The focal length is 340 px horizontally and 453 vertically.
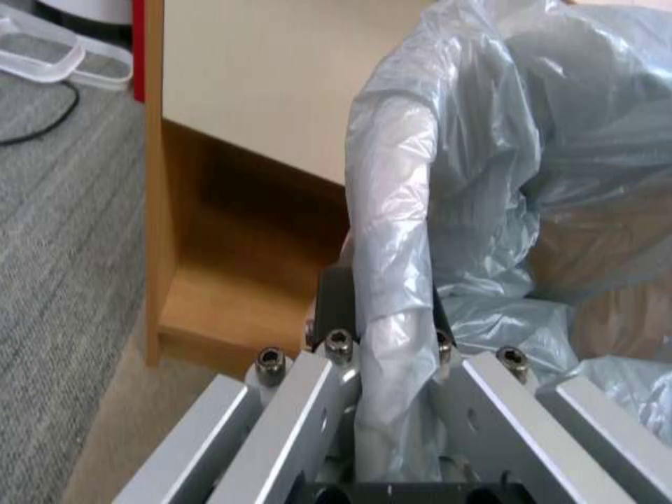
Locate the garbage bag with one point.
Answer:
(391,231)

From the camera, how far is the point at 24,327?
41.1 centimetres

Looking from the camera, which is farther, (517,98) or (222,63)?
(222,63)

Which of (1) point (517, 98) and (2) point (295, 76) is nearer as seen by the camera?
(1) point (517, 98)

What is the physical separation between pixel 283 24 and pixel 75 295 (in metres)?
0.42

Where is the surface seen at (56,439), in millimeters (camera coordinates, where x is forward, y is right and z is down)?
(362, -299, 152)

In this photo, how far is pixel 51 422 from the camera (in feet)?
1.21

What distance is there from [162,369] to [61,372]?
0.356 feet

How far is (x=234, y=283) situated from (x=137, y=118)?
17.48 inches

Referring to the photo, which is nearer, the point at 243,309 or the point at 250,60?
the point at 250,60

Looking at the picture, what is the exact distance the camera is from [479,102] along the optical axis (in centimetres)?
14.7

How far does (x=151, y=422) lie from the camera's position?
397 millimetres

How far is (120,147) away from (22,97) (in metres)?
0.18

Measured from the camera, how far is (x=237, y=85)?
26.1cm

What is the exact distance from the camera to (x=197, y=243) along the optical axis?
487 mm

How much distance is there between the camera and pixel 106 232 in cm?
53.1

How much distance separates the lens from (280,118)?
0.903ft

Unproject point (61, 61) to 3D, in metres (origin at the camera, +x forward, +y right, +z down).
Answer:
(0.675, -0.546, -0.281)
